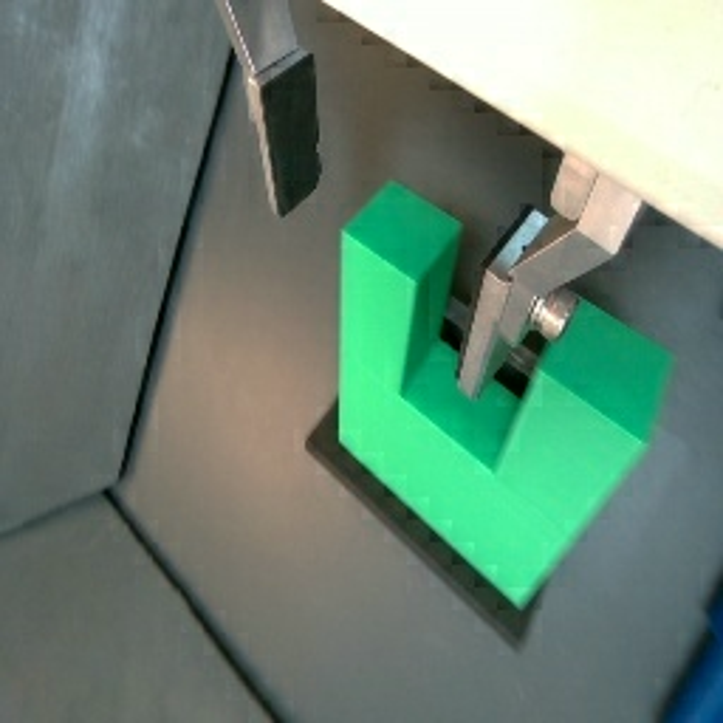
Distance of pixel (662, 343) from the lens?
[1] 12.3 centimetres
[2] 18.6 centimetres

2

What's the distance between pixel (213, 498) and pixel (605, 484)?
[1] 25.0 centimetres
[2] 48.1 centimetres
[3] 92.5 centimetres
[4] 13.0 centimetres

1

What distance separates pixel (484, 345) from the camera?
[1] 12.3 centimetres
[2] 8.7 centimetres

1

